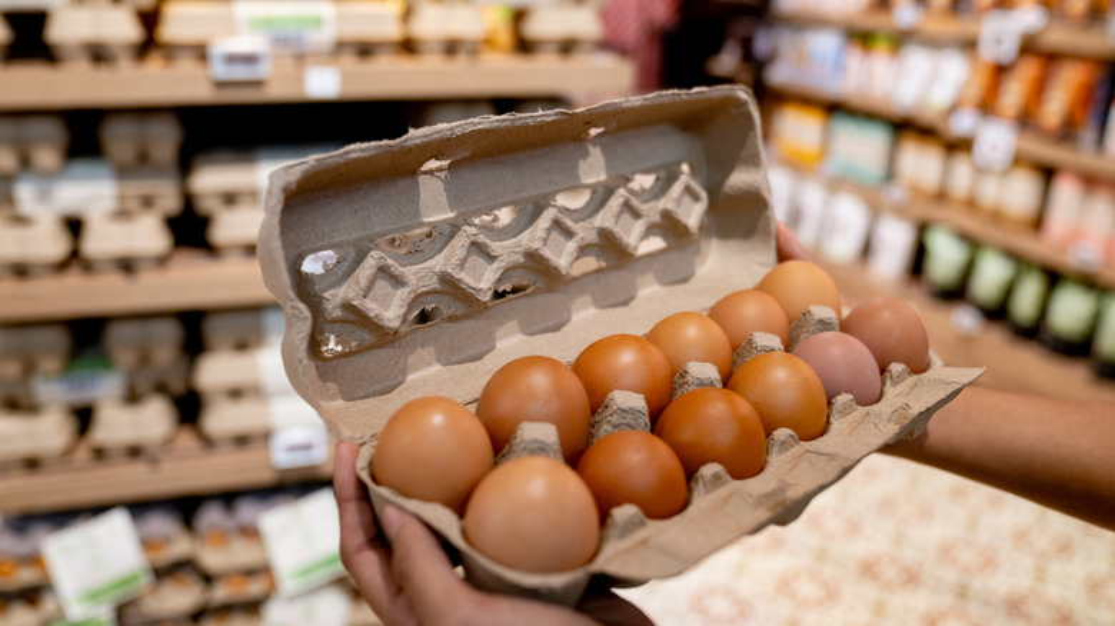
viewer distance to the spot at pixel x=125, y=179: 595 millimetres.
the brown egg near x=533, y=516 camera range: 344 millimetres.
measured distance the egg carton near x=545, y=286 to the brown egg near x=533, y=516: 137 millimetres.
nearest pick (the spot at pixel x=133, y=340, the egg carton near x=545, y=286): The egg carton near x=545, y=286.
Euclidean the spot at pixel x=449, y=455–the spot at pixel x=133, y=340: 320 millimetres.
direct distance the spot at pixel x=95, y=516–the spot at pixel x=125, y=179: 211 millimetres.
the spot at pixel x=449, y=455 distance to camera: 366 millimetres.
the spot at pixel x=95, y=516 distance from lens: 650 millimetres.
